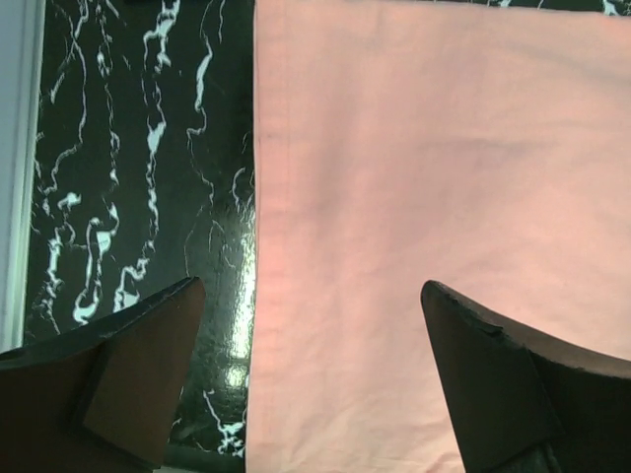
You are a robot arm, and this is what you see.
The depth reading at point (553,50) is 13.0 in.
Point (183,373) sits 4.9 in from the camera.
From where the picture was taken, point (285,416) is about 14.8 in away.
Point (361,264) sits 14.0 in from the camera.
